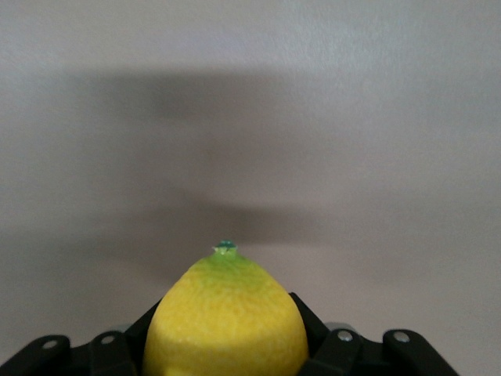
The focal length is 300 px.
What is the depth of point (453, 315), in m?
0.249
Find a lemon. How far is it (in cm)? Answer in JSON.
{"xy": [227, 320], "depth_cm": 10.1}
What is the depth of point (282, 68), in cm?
19.1
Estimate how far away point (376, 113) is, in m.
0.199
